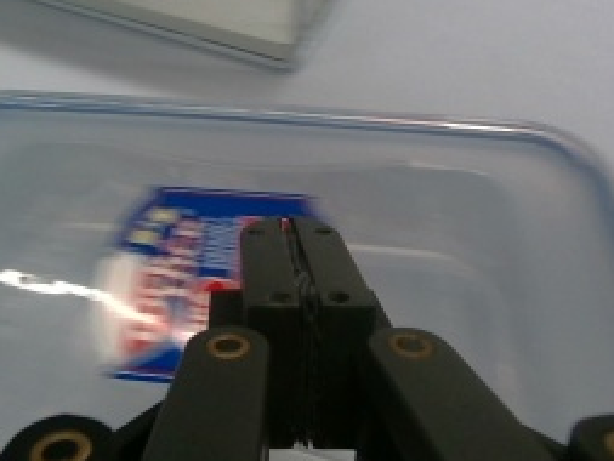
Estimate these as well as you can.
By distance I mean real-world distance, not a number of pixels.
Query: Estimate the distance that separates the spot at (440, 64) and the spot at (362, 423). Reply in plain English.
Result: The distance separating the spot at (440, 64) and the spot at (362, 423) is roughly 243 millimetres.
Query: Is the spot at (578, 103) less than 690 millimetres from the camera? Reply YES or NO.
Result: YES
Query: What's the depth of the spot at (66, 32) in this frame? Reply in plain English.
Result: The estimated depth of the spot at (66, 32) from the camera is 281 millimetres.
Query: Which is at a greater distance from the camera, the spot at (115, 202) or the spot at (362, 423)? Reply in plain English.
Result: Of the spot at (115, 202) and the spot at (362, 423), the one sitting further away is the spot at (115, 202).
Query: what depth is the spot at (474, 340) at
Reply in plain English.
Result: The camera sees the spot at (474, 340) at a depth of 197 millimetres.
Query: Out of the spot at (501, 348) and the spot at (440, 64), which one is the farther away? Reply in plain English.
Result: Measured from the camera, the farther of the spot at (501, 348) and the spot at (440, 64) is the spot at (440, 64).
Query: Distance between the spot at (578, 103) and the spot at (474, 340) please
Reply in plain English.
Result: The direct distance between the spot at (578, 103) and the spot at (474, 340) works out to 148 millimetres.
